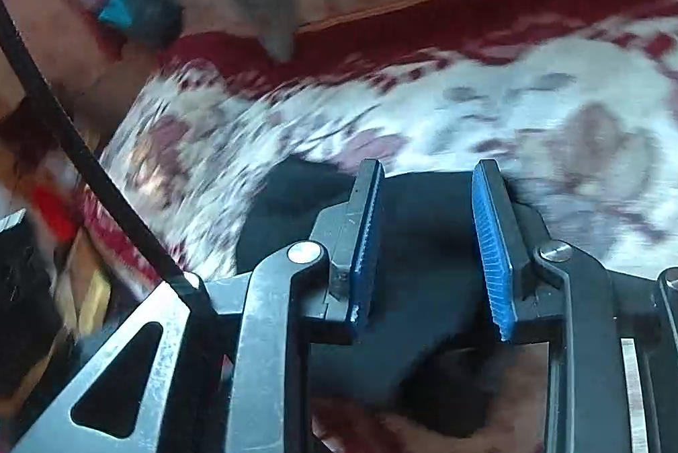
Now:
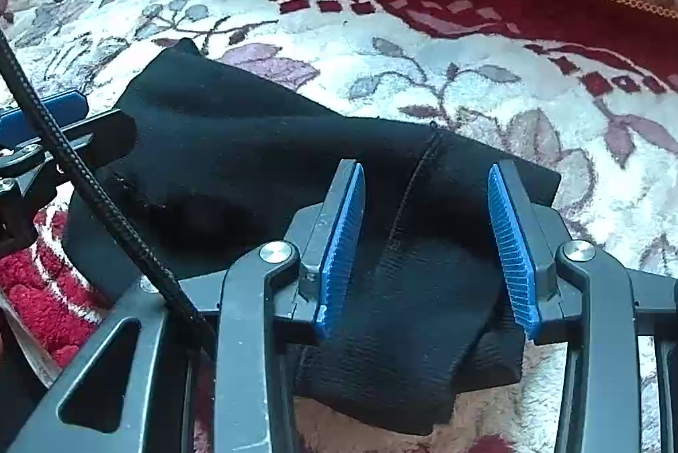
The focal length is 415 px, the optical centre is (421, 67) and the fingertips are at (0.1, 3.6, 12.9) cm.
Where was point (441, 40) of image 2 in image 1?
[510, 65]
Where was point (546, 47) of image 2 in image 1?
[607, 27]
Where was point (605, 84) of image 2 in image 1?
[668, 41]
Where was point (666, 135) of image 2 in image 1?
out of view
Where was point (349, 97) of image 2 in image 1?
[430, 153]
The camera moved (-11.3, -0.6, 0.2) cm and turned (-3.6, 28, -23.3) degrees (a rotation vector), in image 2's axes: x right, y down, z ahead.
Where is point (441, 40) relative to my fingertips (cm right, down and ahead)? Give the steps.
Match in image 1: (510, 65)
Lens distortion: small
Without the rotation = (510, 65) rotated by (3.6, -28, 23.3) degrees = (307, 33)
Disparity in x = 307 - 441 = -134 px
Pixels from centre = 307 - 421 = -114 px
Depth = (focal length * move right - pixels from centre * move ahead) / disparity = (415 * (-11.3) - (-114) * 0.2) / (-134) = (-4689.5 - (-22.8)) / (-134) = -4666.7 / (-134) = 34.8 cm
Right of the camera = (x - centre x) * depth / focal length = (441 - 421) * 34.8 / 415 = 1.7 cm
Down from the camera = (y - centre y) * depth / focal length = (40 - 67) * 34.8 / 415 = -2.3 cm
From the fingertips = (right, down, depth) - fingertips = (1.7, -2.3, 34.8) - (0.1, 3.6, 12.9) = (1.6, -5.9, 21.9) cm
Between the fingers? no
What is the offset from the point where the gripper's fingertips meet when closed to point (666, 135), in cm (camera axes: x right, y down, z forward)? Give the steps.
Match in image 1: out of view, so can't triangulate
Estimated depth ~ 27.2 cm
Right of the camera ~ 18.6 cm
Down from the camera ~ 5.2 cm
From the fingertips = (right, down, depth) - fingertips = (18.6, 5.2, 27.2) - (0.1, 3.6, 12.9) = (18.5, 1.6, 14.3) cm
Between the fingers? no
